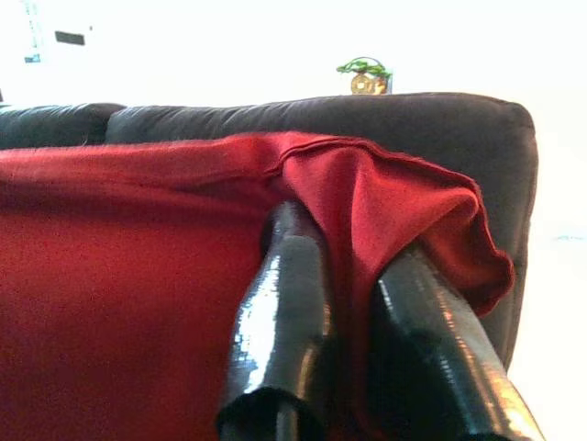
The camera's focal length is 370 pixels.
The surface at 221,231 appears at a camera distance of 99 millimetres.
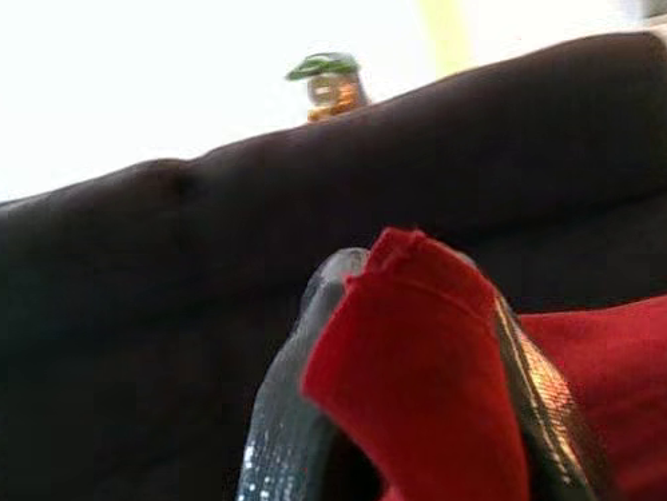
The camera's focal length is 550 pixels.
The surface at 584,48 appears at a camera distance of 630 millimetres.
